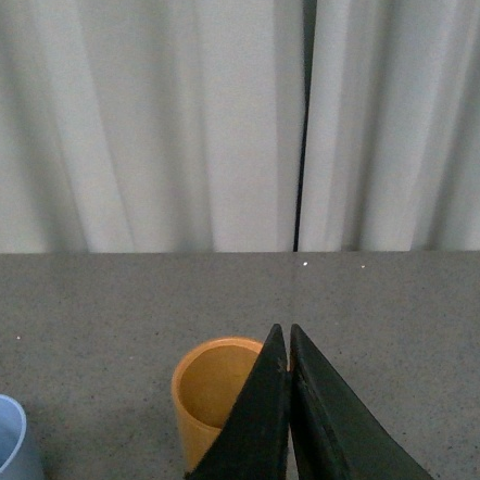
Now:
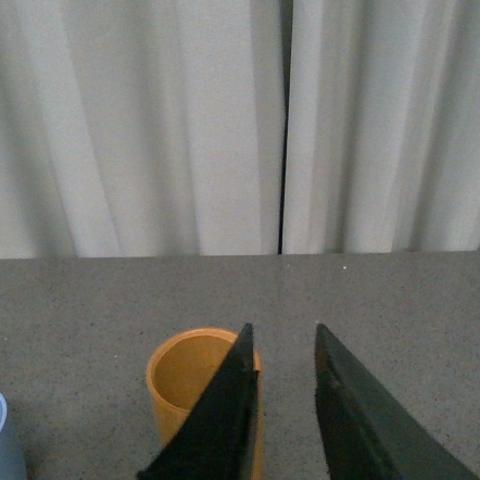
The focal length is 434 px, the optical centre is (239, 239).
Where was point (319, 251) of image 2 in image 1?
[337, 249]
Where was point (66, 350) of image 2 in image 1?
[81, 350]
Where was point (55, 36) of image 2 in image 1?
[69, 25]
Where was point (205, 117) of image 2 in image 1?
[223, 111]
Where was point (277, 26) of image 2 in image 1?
[300, 16]
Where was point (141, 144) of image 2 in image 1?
[156, 138]
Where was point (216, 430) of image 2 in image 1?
on the gripper
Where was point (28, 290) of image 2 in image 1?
[40, 287]
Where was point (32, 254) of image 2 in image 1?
[42, 249]
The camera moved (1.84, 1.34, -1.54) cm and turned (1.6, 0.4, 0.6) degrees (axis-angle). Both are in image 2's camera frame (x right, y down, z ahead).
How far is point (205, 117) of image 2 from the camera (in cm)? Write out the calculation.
In image 1: (223, 111)
Lens distortion: small
Corrected for the turn = (223, 111) rotated by (-1.6, -0.4, -0.6) degrees = (219, 124)
Parallax in x = 219 − 205 = 14 px
Pixels from centre = 219 − 239 = -20 px
Depth = (focal length × move right − pixels from centre × move ahead) / parallax = (434 × 1.84 − (-20) × (-1.54)) / 14 = (798.56 − 30.8) / 14 = 767.76 / 14 = 54.8 cm
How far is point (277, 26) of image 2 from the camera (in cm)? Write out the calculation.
In image 1: (300, 16)
Lens distortion: small
Corrected for the turn = (300, 16) rotated by (-1.6, -0.4, -0.6) degrees = (294, 31)
Parallax in x = 294 − 277 = 17 px
Pixels from centre = 294 − 239 = 55 px
Depth = (focal length × move right − pixels from centre × move ahead) / parallax = (434 × 1.84 − 55 × (-1.54)) / 17 = (798.56 − (-84.7)) / 17 = 883.26 / 17 = 52.0 cm
